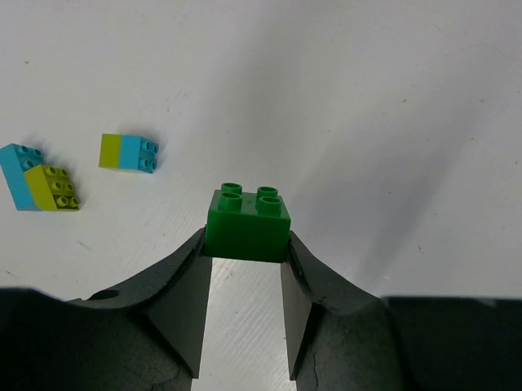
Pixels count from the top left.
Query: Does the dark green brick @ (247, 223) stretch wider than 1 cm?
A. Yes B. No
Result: A
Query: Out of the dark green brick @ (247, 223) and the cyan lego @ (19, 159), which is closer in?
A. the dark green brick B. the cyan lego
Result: A
